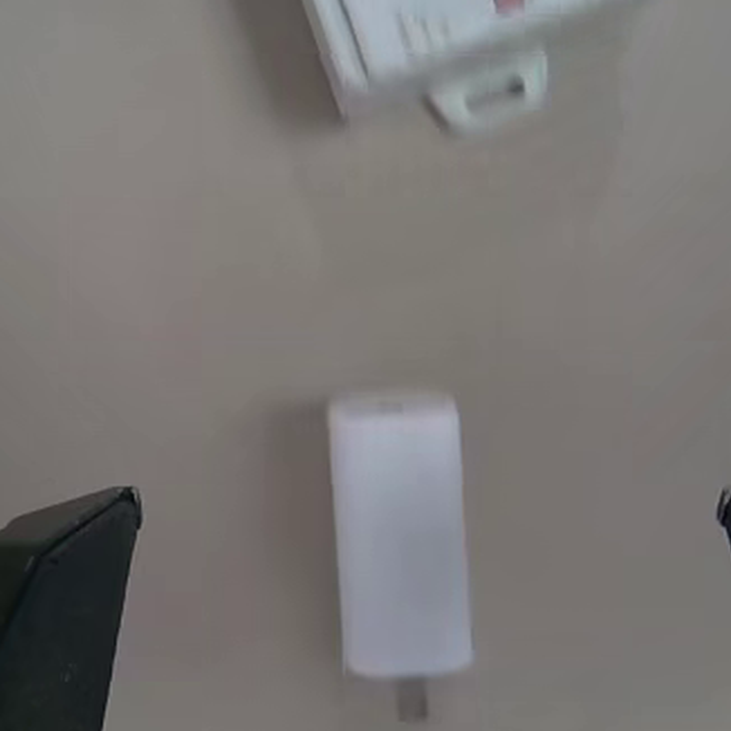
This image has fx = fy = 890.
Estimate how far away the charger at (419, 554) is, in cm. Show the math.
Physical span ~ 2.2 cm
Endpoints: (337, 560), (467, 552)
Span in the image = sqrt((467 - 337)**2 + (560 - 552)**2) = 130 px
Distance = focal length * physical span / span in the image = 890 * 2.2 / 130 = 15.1 cm
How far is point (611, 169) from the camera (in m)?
0.170
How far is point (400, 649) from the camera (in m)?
0.152
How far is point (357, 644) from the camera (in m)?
0.154
